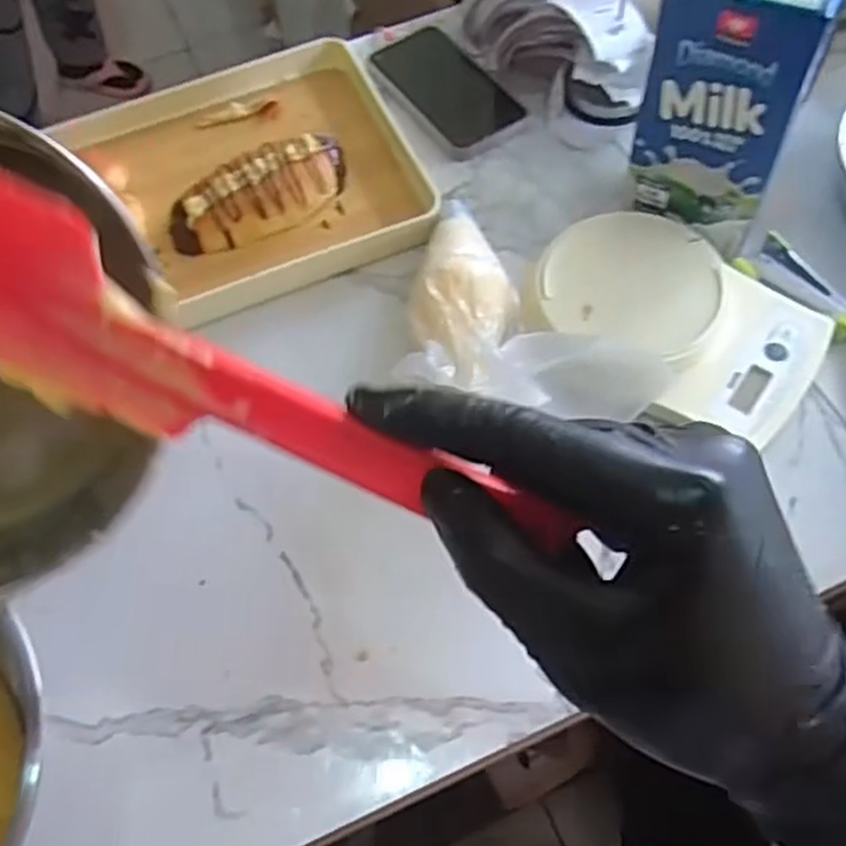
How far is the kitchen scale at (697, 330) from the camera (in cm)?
54.5
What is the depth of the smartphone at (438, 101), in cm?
69.0
